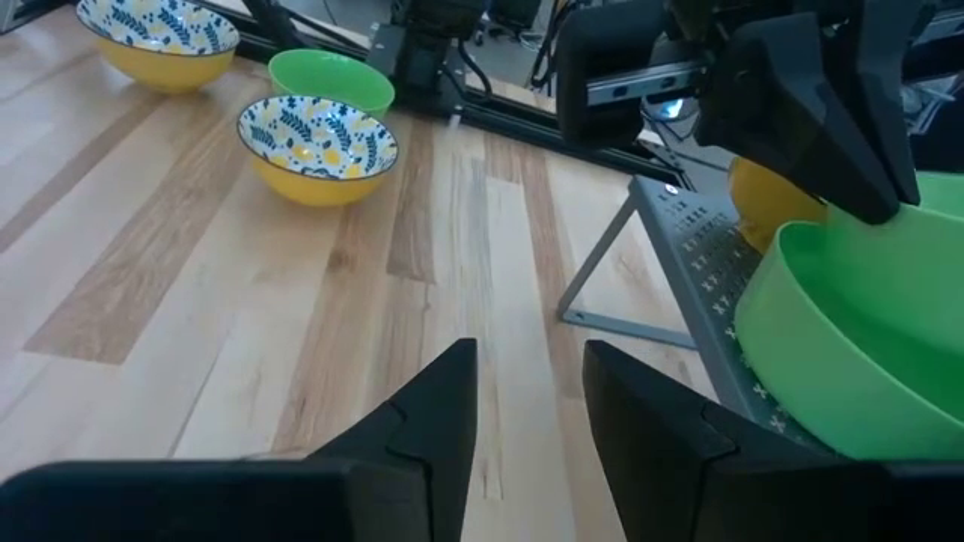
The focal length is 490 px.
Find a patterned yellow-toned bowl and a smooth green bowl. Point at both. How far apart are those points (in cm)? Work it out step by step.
Patterned yellow-toned bowl: pixel (323, 148), depth ~ 43.4 cm
Smooth green bowl: pixel (865, 384), depth ~ 16.0 cm
Offset in the image plane ~ 30.7 cm
Depth offset = 43.4 - 16.0 = 27.4 cm
Total distance = sqrt(offset in the image plane**2 + depth offset**2) = sqrt(30.7**2 + 27.4**2) = 41.1 cm
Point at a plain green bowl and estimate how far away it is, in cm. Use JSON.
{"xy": [895, 261], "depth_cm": 16.8}
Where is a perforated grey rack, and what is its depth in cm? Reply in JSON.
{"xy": [708, 258], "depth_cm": 28.1}
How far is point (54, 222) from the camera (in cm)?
31.1
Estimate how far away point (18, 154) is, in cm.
34.0
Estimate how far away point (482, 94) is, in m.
0.638
